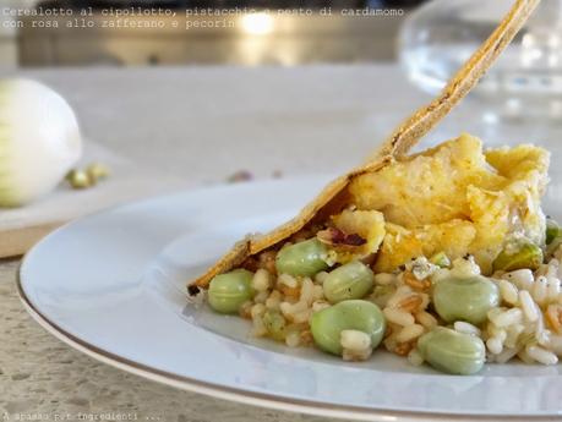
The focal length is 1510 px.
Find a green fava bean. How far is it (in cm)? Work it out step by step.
Location: (347, 321)
Opposite edges: (311, 332), (383, 316)
Apparent size = √((383 - 311)² + (332 - 316)²) = 74 px
Actual size ≈ 1.8 cm
Depth = focal length · actual size / apparent size = 1510 · 1.8 / 74 = 36.7 cm
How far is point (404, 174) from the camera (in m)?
0.39
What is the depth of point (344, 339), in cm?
36.1
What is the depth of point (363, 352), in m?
0.36
